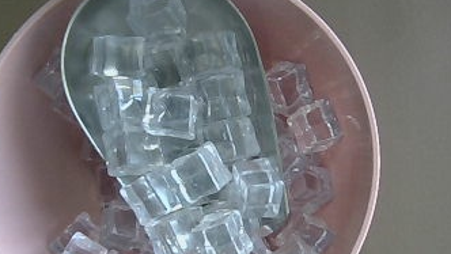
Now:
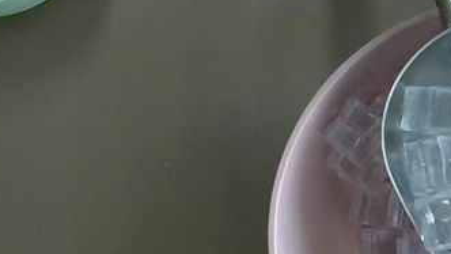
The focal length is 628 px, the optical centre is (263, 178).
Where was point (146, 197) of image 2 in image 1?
out of view
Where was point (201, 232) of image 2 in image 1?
out of view
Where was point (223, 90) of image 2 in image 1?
out of view
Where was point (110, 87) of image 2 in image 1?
out of view
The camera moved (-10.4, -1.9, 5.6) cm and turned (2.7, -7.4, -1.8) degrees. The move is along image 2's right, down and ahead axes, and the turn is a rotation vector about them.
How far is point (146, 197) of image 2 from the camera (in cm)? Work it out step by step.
Match in image 1: out of view, so can't triangulate
Estimated depth ≈ 37.4 cm
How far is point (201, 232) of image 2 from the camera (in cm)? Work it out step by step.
Match in image 1: out of view, so can't triangulate
Estimated depth ≈ 36.7 cm
